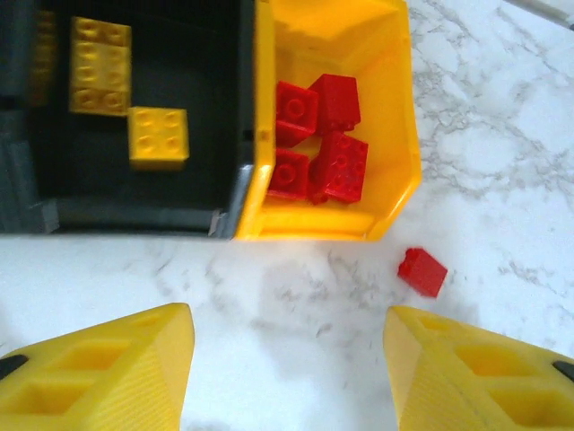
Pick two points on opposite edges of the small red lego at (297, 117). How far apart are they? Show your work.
Actual size ≈ 4.2 cm
Endpoints: (297, 86), (297, 144)
Apparent size = 144 - 86 = 58 px
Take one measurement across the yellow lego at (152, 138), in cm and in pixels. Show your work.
Actual size ≈ 3.4 cm
Endpoints: (129, 138), (186, 138)
Apparent size = 186 - 129 = 57 px
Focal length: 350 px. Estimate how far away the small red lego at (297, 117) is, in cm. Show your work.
Depth = focal length × actual size / apparent size = 350 × 4.2 / 58 = 25.3 cm
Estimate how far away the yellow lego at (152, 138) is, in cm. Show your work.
Depth = focal length × actual size / apparent size = 350 × 3.4 / 57 = 20.9 cm
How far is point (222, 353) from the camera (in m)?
0.255
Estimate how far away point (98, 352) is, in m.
0.072
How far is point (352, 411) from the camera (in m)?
0.288
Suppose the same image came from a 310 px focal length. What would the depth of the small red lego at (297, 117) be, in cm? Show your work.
Depth = focal length × actual size / apparent size = 310 × 4.2 / 58 = 22.4 cm
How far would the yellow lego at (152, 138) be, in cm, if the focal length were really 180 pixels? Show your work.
Depth = focal length × actual size / apparent size = 180 × 3.4 / 57 = 10.7 cm
